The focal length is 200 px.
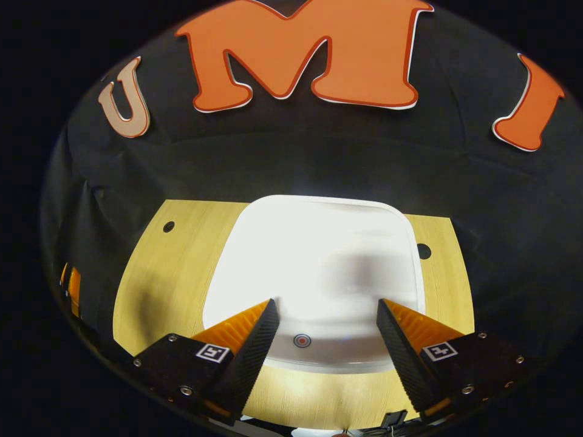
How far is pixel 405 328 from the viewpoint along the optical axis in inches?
3.30

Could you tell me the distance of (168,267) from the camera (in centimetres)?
50.7

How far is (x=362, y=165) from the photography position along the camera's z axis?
1.129 ft

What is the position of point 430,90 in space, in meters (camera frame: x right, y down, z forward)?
(0.172, -0.201, 0.153)

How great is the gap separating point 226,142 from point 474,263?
0.87m

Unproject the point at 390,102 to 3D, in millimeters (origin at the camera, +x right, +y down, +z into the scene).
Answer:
(123, -181, 193)

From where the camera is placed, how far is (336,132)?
0.28m

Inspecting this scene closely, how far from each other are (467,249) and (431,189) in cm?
37.8

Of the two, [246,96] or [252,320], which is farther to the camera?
[246,96]

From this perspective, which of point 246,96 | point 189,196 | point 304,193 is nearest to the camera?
point 246,96

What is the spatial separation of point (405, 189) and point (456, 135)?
0.20 m

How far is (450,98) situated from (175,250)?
77.7 cm

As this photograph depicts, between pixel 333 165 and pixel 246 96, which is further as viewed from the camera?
pixel 333 165

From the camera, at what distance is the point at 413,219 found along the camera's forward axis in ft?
1.63

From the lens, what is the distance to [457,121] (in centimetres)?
17.7

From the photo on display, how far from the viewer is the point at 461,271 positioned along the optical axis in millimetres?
360

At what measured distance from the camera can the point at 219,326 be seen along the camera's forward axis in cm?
10.1
